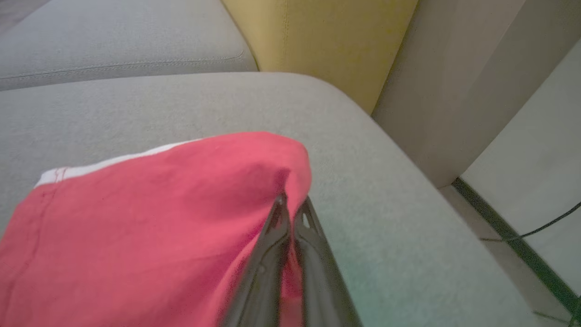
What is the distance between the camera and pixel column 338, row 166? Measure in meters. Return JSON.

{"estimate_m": 0.231}

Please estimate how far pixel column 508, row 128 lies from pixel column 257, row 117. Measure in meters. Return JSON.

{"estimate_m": 0.689}

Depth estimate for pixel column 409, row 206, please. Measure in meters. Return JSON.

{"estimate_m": 0.208}

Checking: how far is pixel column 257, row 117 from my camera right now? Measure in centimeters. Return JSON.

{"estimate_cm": 27.4}

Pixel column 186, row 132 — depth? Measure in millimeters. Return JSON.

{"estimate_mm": 234}

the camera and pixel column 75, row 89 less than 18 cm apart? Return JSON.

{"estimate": false}

